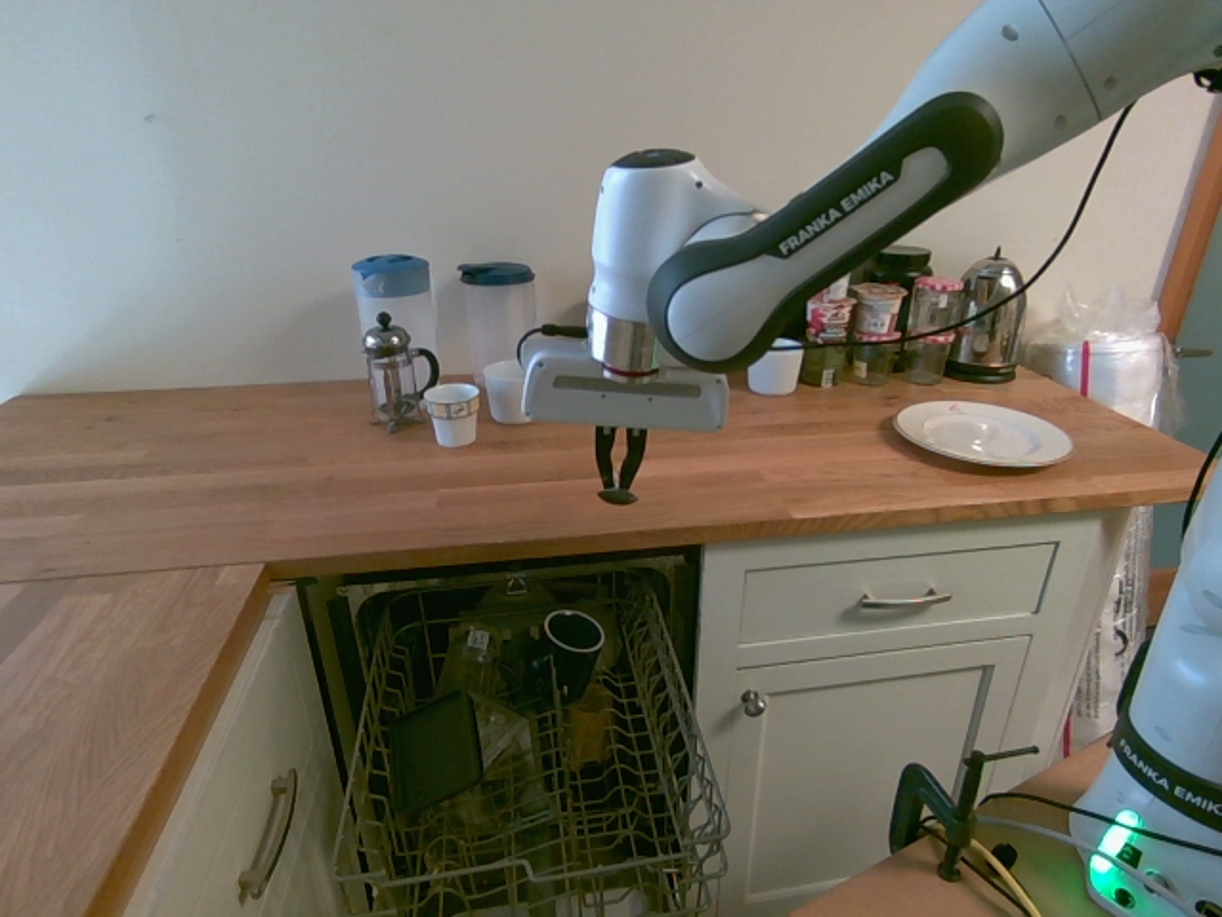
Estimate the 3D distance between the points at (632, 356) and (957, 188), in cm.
29.6
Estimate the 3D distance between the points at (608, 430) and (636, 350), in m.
0.12
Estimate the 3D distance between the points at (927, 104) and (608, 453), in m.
0.43
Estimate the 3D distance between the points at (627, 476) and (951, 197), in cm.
41.8
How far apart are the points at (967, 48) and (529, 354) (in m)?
0.42
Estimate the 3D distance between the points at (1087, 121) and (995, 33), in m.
0.08
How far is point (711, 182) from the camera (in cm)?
62.4
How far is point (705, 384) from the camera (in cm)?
73.5
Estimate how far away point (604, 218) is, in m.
0.64
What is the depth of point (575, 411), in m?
0.75
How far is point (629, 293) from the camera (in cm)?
65.9
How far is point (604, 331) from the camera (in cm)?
68.6
